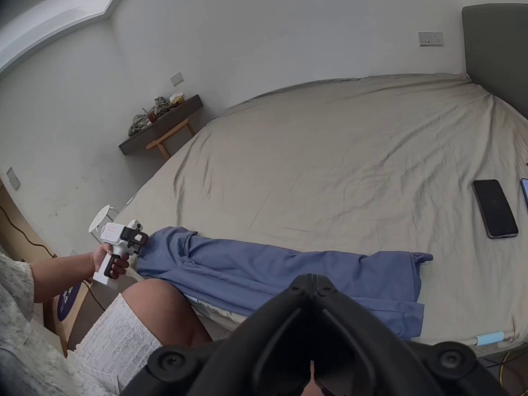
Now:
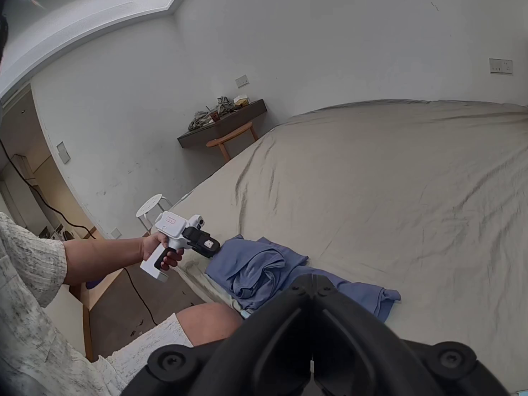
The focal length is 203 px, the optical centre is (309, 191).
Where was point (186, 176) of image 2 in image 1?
[131, 184]
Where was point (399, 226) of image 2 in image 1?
[320, 189]
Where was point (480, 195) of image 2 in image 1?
[402, 152]
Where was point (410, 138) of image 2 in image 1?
[336, 112]
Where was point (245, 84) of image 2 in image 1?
[180, 81]
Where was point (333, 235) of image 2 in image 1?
[260, 206]
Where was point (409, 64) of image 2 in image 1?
[337, 45]
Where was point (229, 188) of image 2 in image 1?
[168, 184]
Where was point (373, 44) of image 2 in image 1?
[301, 29]
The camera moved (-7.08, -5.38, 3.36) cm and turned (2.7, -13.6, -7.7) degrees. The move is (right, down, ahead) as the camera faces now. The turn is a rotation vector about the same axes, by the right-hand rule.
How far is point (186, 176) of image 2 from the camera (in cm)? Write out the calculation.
Same point in image 1: (131, 184)
Lens distortion: too large to triangulate
Depth ≈ 215.1 cm
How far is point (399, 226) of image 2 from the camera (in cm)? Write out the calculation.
Same point in image 1: (320, 189)
Lens distortion: too large to triangulate
Depth ≈ 45.6 cm
